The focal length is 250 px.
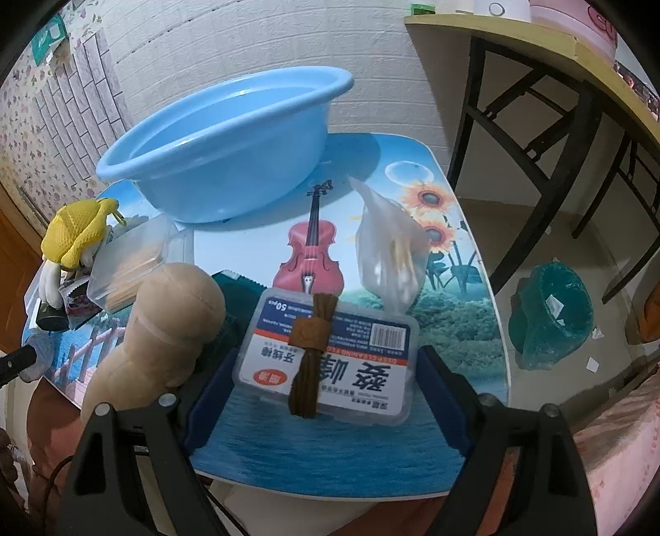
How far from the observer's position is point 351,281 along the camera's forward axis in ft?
0.526

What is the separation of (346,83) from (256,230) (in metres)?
0.136

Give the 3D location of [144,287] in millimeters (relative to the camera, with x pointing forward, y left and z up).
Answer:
(93, 82, -4)

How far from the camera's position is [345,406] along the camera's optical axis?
0.300 feet

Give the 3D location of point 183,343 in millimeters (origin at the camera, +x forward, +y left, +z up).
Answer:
(95, 63, -29)

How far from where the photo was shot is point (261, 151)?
0.493 ft

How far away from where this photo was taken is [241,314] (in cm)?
14.6

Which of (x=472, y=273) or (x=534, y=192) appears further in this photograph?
(x=534, y=192)

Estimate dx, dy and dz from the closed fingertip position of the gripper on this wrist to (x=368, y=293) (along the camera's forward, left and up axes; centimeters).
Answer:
(2.5, -2.4, 2.7)

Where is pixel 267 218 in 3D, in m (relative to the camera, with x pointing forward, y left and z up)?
(0.203, 0.050, 0.050)

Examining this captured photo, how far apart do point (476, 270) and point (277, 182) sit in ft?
0.533

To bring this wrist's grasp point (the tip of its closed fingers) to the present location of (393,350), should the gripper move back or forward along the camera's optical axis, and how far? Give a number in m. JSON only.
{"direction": "back", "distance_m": 0.023}

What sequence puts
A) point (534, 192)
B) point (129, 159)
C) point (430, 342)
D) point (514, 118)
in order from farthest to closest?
point (534, 192) → point (514, 118) → point (129, 159) → point (430, 342)

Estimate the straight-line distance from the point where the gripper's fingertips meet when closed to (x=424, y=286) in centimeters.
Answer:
7.2

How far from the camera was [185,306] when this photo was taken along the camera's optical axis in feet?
0.303

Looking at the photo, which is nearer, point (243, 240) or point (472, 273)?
point (472, 273)

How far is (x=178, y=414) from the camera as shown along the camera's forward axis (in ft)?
0.204

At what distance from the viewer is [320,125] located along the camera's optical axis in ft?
0.596

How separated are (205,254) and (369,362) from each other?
15.3 centimetres

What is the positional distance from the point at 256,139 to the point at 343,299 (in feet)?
0.374

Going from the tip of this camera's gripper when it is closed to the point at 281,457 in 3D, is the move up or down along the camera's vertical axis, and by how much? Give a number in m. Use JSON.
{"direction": "down", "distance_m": 0.054}

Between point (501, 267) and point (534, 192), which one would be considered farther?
point (534, 192)

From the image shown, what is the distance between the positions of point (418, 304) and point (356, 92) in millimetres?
694

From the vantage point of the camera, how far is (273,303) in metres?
0.121

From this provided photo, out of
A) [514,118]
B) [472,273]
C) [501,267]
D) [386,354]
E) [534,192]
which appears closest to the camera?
[386,354]

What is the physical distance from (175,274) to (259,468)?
10.4 centimetres

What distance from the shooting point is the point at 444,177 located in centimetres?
22.1
